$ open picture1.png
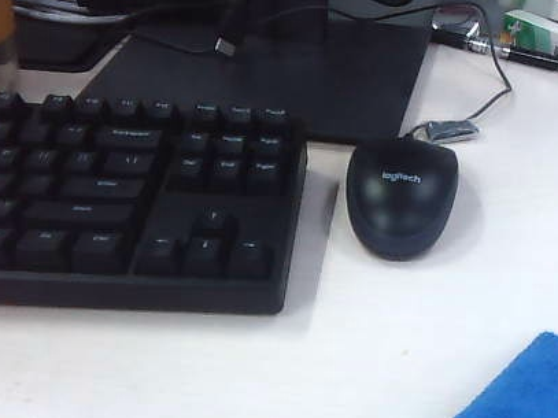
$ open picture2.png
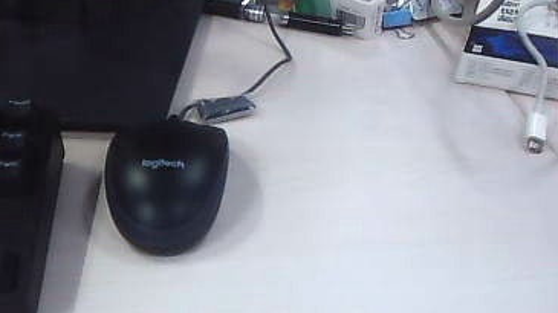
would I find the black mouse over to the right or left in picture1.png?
Right.
